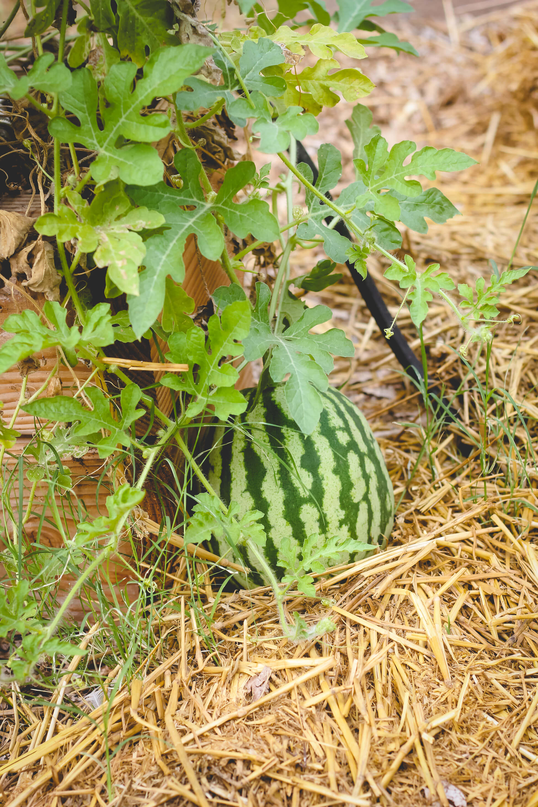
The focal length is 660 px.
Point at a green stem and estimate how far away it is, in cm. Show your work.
Pixel: (110, 542)
Edge pixels: (47, 638), (175, 425)
Apparent size = √((175 − 47)² + (638 − 425)²) = 249 px
Real size ≈ 23.3 cm
Depth = focal length × real size ÷ apparent size = 660 × 23.3 ÷ 249 = 61.8 cm
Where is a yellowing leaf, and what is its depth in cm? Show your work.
Pixel: (319, 42)
Edge pixels: (270, 36), (364, 48)
Apparent size = √((364 − 270)² + (48 − 36)²) = 95 px
Real size ≈ 9.7 cm
Depth = focal length × real size ÷ apparent size = 660 × 9.7 ÷ 95 = 67.4 cm
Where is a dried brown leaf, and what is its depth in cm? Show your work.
Pixel: (38, 269)
Edge pixels: (25, 247), (57, 300)
Apparent size = √((57 − 25)² + (300 − 247)²) = 62 px
Real size ≈ 6.5 cm
Depth = focal length × real size ÷ apparent size = 660 × 6.5 ÷ 62 = 69.2 cm
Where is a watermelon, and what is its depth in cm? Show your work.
Pixel: (301, 476)
Edge pixels: (210, 449), (393, 503)
Apparent size = √((393 − 210)² + (503 − 449)²) = 191 px
Real size ≈ 22.6 cm
Depth = focal length × real size ÷ apparent size = 660 × 22.6 ÷ 191 = 78.1 cm
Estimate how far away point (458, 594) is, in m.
0.763
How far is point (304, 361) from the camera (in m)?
0.690
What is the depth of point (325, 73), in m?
0.700
